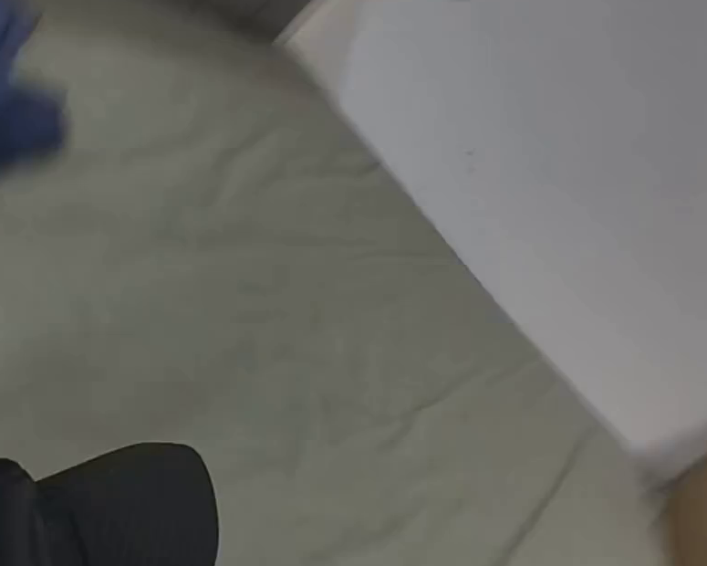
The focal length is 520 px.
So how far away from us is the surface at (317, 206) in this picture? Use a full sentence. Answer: From the viewpoint of this photo, the surface at (317, 206) is 0.850 m away.
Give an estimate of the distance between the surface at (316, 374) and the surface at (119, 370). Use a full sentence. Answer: The Euclidean distance from the surface at (316, 374) to the surface at (119, 370) measures 0.226 m.
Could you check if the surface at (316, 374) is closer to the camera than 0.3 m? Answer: nope
